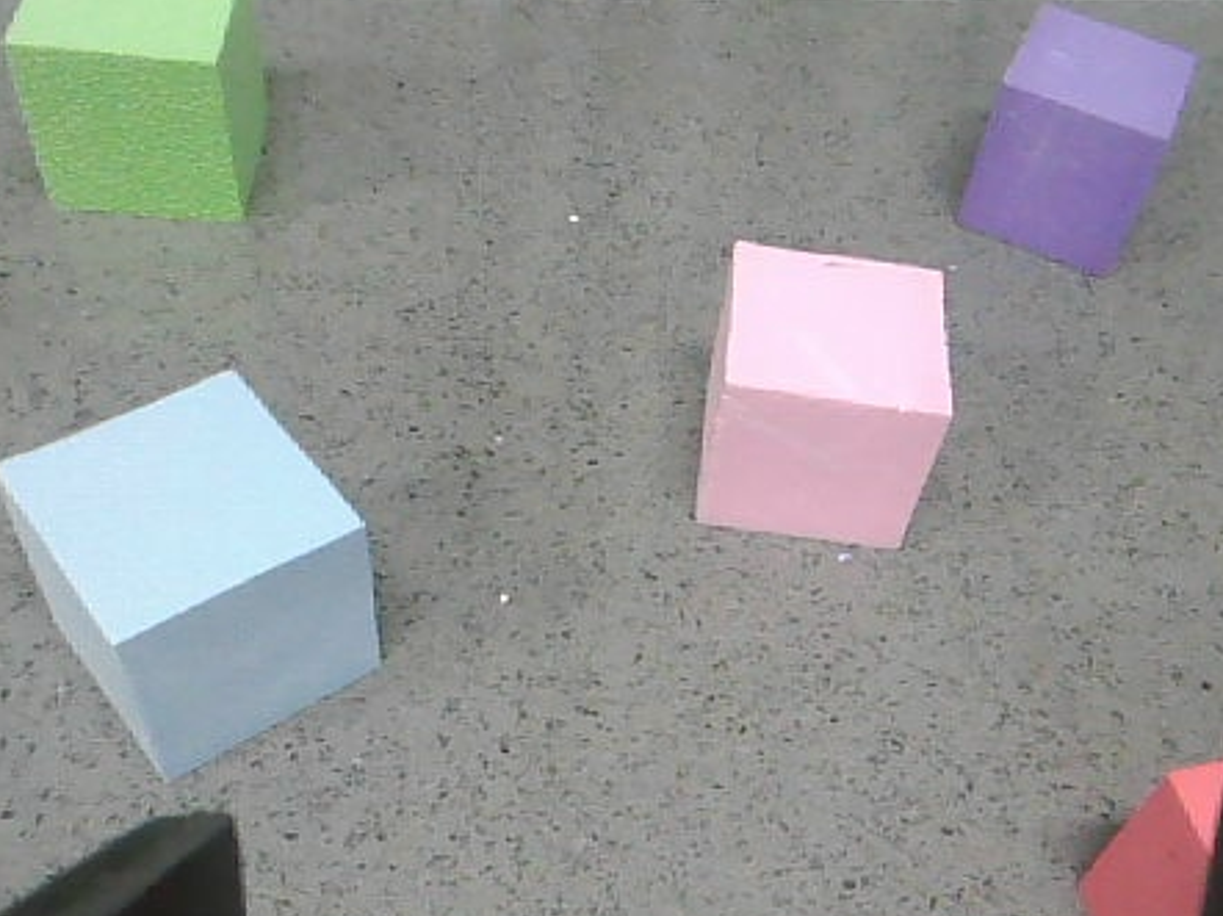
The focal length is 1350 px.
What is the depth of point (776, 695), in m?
0.373
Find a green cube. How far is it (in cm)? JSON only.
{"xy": [139, 73], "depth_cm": 40.9}
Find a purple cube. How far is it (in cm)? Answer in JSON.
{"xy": [1091, 101], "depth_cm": 46.3}
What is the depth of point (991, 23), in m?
0.599
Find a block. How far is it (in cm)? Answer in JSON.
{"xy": [200, 560], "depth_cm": 30.1}
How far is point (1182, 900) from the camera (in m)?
0.307
